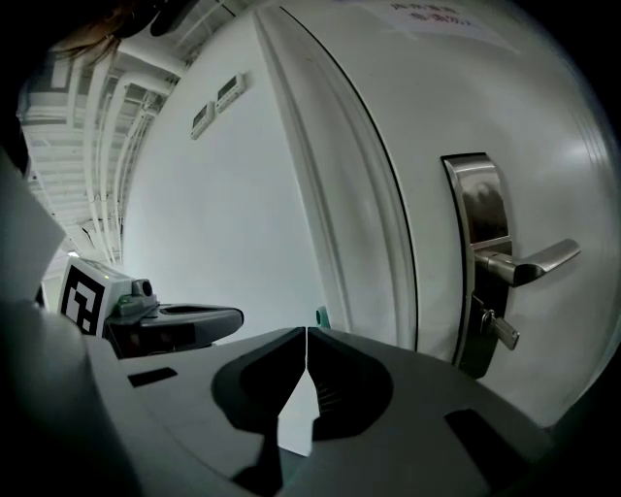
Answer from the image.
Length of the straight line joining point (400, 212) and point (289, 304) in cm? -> 20.4 cm
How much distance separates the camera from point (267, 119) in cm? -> 19.7 cm
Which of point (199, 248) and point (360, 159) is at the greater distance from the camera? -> point (199, 248)
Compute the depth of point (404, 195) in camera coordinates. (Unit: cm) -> 14.7 cm
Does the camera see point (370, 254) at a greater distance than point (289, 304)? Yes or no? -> no
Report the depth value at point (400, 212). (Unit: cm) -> 15.3 cm
